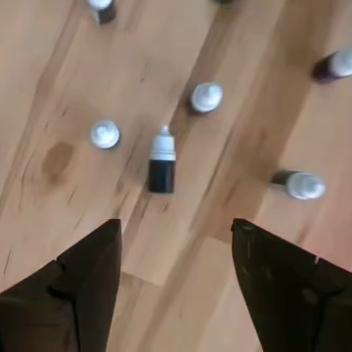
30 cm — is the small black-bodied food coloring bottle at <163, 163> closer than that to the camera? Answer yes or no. yes
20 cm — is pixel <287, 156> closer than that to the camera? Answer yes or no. no
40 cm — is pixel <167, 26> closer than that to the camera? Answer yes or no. yes
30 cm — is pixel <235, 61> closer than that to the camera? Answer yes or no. yes
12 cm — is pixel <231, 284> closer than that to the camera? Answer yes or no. no
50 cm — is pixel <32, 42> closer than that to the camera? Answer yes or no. yes
